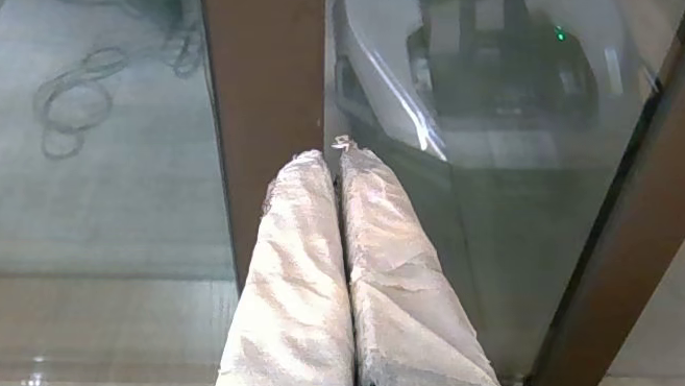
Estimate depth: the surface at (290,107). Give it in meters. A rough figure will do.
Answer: 0.51 m
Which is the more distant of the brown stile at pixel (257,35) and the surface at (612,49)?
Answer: The surface at (612,49)
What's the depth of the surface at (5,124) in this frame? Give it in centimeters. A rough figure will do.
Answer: 55 cm
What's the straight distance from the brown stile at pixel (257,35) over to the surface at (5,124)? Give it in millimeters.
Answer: 253 mm
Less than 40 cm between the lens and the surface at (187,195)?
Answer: No
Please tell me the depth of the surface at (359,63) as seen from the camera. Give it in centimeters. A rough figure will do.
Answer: 54 cm
